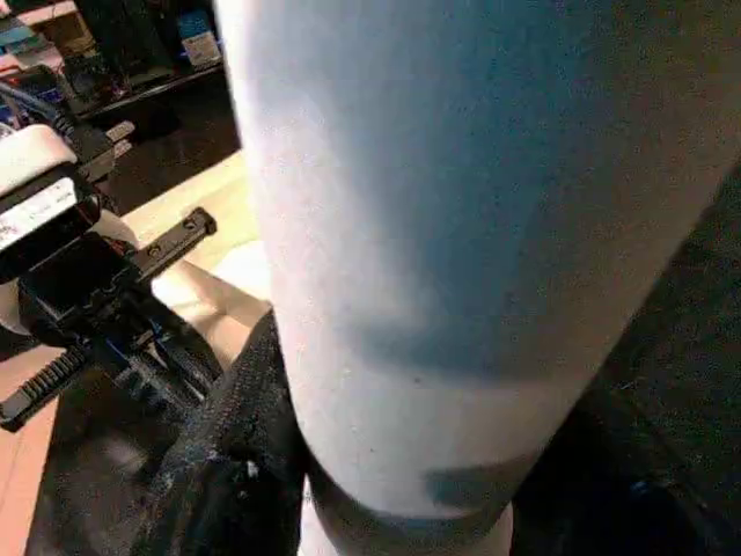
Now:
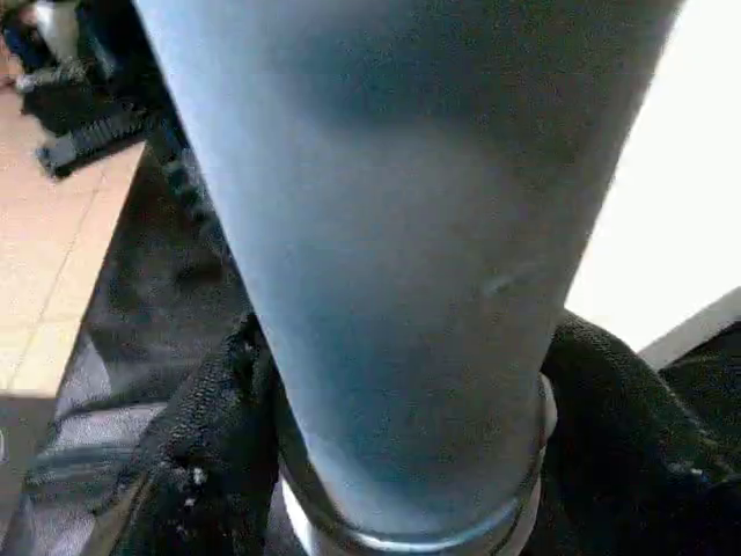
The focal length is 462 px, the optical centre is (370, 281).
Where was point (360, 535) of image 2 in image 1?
out of view
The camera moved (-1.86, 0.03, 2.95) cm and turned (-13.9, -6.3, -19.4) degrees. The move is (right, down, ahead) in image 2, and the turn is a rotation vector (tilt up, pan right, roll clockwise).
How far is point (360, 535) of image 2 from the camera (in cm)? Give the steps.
Same point in image 1: out of view, so can't triangulate
Depth: about 8.0 cm
